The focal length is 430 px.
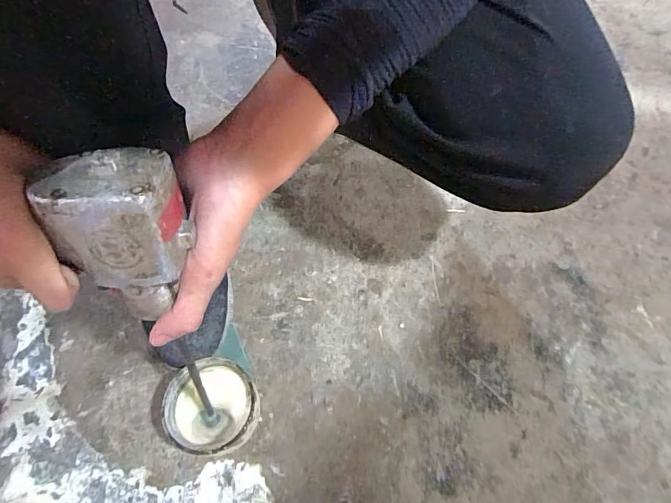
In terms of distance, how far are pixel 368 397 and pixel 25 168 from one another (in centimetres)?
34.7

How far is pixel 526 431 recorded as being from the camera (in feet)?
1.383

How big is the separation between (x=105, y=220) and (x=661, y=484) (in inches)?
20.39

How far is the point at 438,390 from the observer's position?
0.439m

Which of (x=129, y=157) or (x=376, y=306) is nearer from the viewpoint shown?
(x=129, y=157)

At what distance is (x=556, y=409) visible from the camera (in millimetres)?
434

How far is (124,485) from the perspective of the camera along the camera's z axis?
39.3 centimetres

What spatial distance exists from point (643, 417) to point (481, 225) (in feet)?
0.858

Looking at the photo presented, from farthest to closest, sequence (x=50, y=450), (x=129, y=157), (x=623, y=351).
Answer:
(x=623, y=351) → (x=50, y=450) → (x=129, y=157)

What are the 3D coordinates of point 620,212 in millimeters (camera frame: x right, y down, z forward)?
(372, -51, 556)

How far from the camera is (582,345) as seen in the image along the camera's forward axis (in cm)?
46.7

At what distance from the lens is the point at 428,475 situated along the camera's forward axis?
40.2cm

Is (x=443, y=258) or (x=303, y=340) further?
(x=443, y=258)

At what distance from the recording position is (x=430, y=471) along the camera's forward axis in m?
0.404

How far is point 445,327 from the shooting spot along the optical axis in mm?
472

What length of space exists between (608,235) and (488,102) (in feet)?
1.135

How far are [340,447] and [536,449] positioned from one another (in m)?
0.189

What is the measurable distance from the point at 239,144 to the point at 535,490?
1.316ft

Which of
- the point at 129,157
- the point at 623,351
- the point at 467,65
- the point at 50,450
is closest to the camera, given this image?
the point at 129,157

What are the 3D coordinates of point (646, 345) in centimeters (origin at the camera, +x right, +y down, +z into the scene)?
(34.0, 10.3, 46.7)

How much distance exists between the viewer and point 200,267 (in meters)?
0.259

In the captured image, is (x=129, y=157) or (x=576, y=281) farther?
(x=576, y=281)

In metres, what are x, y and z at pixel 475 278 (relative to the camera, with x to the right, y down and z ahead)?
(0.165, 0.031, 0.501)
